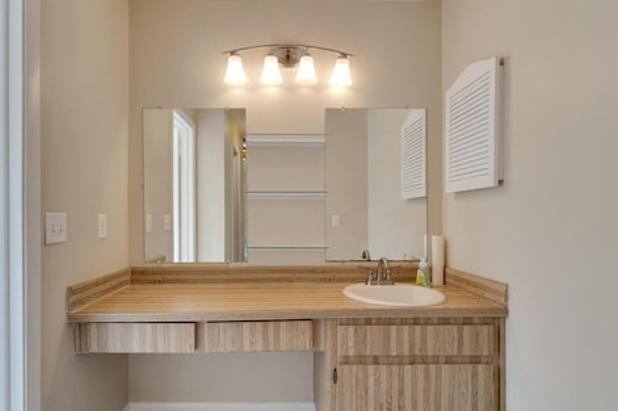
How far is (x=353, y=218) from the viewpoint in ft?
7.65

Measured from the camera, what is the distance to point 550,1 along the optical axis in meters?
1.41

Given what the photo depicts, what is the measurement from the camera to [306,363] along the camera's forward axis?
2284 millimetres

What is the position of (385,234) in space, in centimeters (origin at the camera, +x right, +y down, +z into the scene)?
(45, 17, 234)

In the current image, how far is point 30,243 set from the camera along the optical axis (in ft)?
4.25

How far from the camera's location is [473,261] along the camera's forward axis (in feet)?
6.41

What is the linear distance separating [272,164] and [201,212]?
1.67ft

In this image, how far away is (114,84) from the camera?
2.03 m

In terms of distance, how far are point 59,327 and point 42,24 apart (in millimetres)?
1156

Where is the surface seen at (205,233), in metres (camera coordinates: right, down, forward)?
(-0.62, 0.17, 2.26)

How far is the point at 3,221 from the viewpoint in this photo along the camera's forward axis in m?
1.26

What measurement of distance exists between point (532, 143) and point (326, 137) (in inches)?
44.3

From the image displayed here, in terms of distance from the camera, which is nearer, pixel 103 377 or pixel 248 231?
pixel 103 377

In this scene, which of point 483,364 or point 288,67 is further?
point 288,67

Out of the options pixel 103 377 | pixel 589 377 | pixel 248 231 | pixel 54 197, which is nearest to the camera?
pixel 589 377

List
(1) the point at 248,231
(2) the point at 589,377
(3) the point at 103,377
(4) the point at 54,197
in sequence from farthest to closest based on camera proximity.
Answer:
(1) the point at 248,231, (3) the point at 103,377, (4) the point at 54,197, (2) the point at 589,377

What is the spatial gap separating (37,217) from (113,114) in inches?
34.0

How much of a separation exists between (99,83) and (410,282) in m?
1.97

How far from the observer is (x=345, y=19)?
2.33 meters

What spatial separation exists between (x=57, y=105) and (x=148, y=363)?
152cm

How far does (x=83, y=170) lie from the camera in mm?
1673

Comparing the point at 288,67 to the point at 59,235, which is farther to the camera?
the point at 288,67

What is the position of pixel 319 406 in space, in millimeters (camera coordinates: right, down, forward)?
(50, 1044, 1982)
